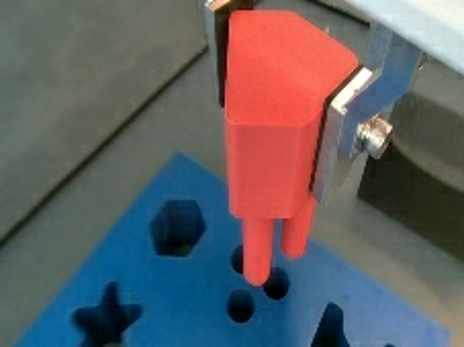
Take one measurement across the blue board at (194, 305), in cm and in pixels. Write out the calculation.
Physical span ≈ 23.5 cm
Opposite edges: (52, 305), (407, 305)
Apparent span = 407 − 52 = 355 px
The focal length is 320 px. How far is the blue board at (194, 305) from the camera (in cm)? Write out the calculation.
Depth = focal length × physical span / apparent span = 320 × 23.5 / 355 = 21.2 cm
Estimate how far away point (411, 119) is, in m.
0.337
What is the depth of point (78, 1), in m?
0.322
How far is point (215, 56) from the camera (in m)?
0.143
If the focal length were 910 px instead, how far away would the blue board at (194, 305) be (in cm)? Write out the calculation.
Depth = focal length × physical span / apparent span = 910 × 23.5 / 355 = 60.2 cm
